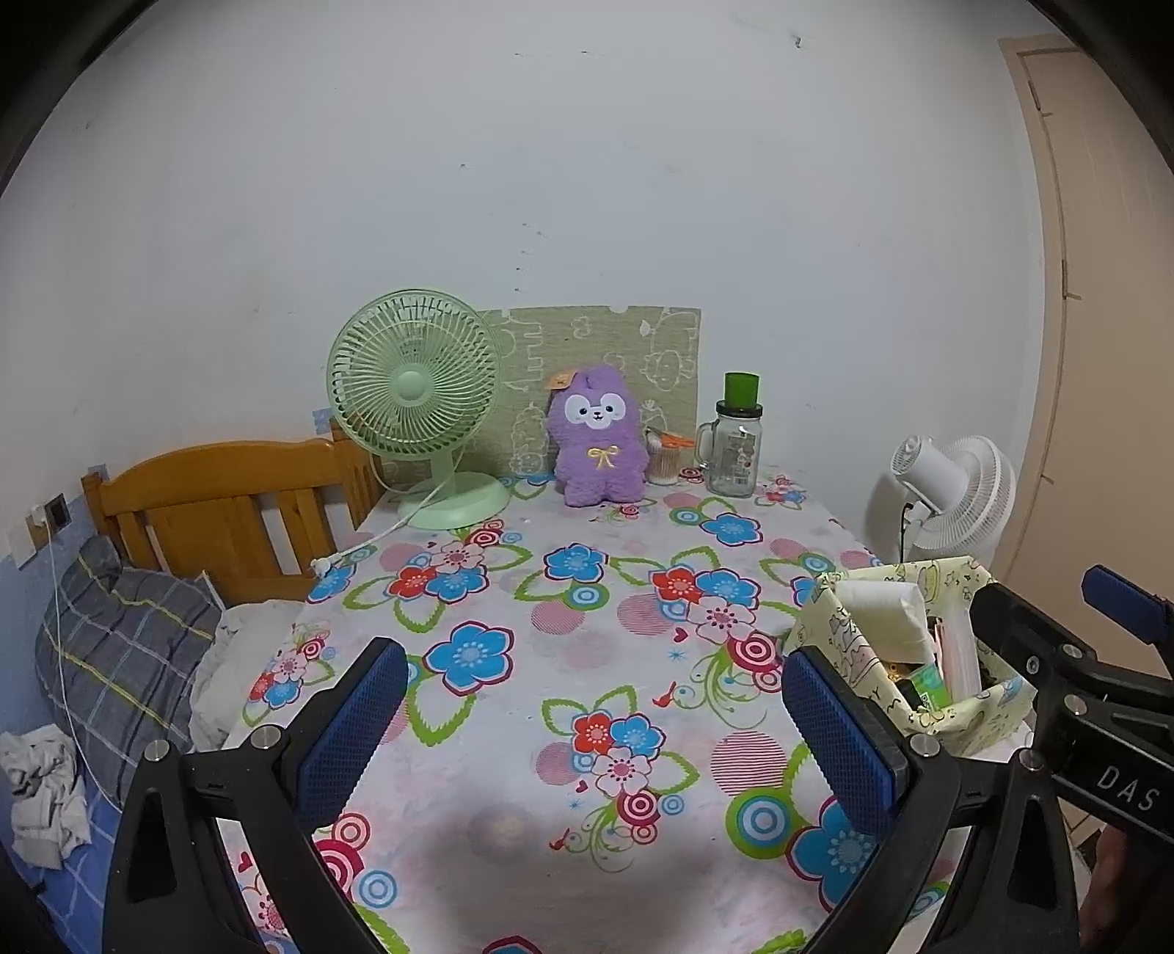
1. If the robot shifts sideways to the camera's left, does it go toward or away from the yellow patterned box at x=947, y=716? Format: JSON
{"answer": "away from"}
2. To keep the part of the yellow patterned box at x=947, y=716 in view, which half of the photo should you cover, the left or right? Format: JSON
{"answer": "left"}
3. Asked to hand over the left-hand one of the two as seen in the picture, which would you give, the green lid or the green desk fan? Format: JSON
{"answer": "the green desk fan"}
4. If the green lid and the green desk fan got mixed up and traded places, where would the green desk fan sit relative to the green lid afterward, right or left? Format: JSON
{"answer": "right"}
